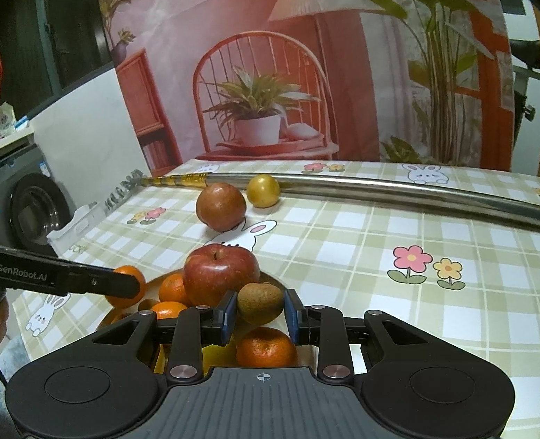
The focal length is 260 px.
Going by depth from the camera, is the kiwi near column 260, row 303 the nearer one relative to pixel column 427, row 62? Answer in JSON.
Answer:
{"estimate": true}
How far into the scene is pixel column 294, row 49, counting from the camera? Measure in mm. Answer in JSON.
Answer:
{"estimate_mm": 545}
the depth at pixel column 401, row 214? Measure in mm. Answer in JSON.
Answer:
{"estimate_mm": 290}
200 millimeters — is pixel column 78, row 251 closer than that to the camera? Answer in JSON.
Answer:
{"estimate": false}
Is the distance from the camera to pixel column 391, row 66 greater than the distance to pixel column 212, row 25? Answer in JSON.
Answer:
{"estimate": false}
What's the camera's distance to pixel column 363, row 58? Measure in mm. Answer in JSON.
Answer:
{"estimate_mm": 499}
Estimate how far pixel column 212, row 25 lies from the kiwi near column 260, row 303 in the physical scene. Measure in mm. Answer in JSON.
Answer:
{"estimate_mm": 743}
